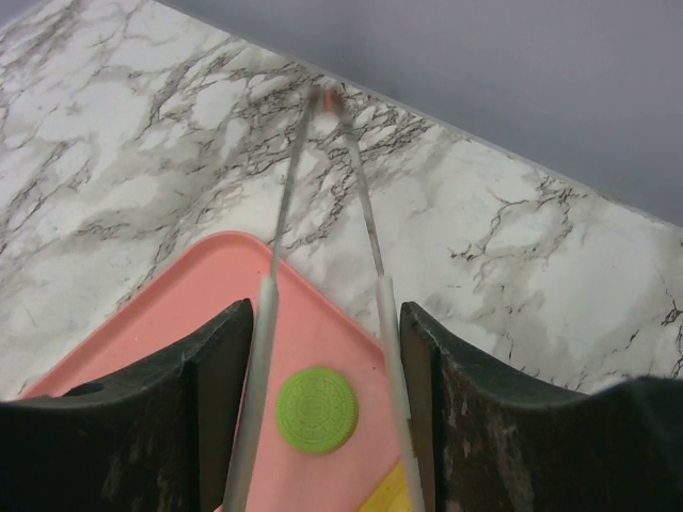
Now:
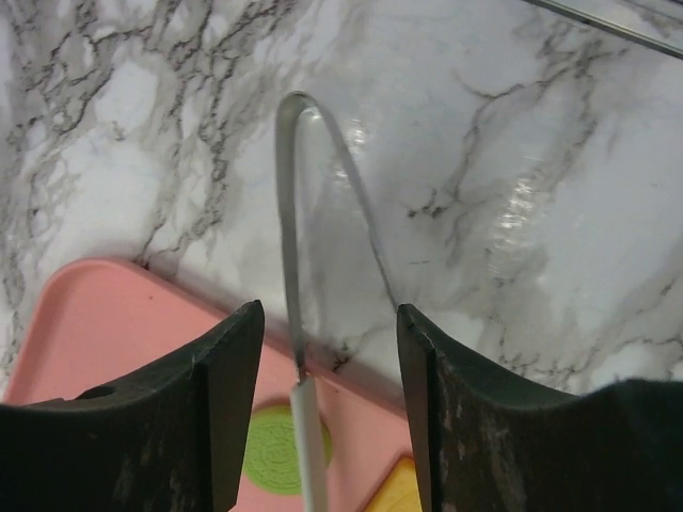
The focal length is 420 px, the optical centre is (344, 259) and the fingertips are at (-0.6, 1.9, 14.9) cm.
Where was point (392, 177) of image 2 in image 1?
[444, 233]
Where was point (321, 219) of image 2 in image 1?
[392, 248]
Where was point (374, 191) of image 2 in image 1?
[431, 238]
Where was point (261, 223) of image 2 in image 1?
[353, 243]
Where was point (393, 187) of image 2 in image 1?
[443, 238]
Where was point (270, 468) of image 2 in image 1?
[300, 420]
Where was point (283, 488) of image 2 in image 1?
[306, 442]
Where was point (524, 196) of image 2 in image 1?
[528, 259]
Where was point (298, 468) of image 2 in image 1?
[325, 424]
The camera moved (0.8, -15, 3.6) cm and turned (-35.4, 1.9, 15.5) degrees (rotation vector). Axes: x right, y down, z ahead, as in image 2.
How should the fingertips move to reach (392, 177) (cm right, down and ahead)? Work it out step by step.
Match in image 1: (444, 233)
Lens distortion: small
Corrected for the turn = (444, 233) rotated by (35.4, -1.9, -15.5) degrees = (401, -112)
Parallax in y = -112 - 177 = -289 px
Pixels from centre = -112 - 259 = -371 px
Depth = (focal length * move down - pixels from centre * move ahead) / parallax = (420 * (-15) - (-371) * 3.6) / (-289) = (-6300 - (-1335.6)) / (-289) = -4964.4 / (-289) = 17.2 cm
Right of the camera = (x - centre x) * depth / focal length = (392 - 344) * 17.2 / 420 = 2.0 cm
Down from the camera = (y - centre y) * depth / focal length = (177 - 259) * 17.2 / 420 = -3.4 cm
Offset = (right, down, depth) - fingertips = (2.0, -3.4, 17.2) - (-0.6, 1.9, 14.9) = (2.6, -5.3, 2.3) cm
Is that point where the fingertips would close? no
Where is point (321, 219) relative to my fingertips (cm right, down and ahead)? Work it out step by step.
Match in image 1: (392, 248)
Lens distortion: small
Corrected for the turn = (392, 248) rotated by (35.4, -1.9, -15.5) degrees = (340, -67)
Parallax in y = -67 - 219 = -286 px
Pixels from centre = -67 - 259 = -326 px
Depth = (focal length * move down - pixels from centre * move ahead) / parallax = (420 * (-15) - (-326) * 3.6) / (-286) = (-6300 - (-1173.6)) / (-286) = -5126.4 / (-286) = 17.9 cm
Right of the camera = (x - centre x) * depth / focal length = (321 - 344) * 17.9 / 420 = -1.0 cm
Down from the camera = (y - centre y) * depth / focal length = (219 - 259) * 17.9 / 420 = -1.7 cm
Offset = (right, down, depth) - fingertips = (-1.0, -1.7, 17.9) - (-0.6, 1.9, 14.9) = (-0.4, -3.6, 3.0) cm
Is that point where the fingertips would close? no
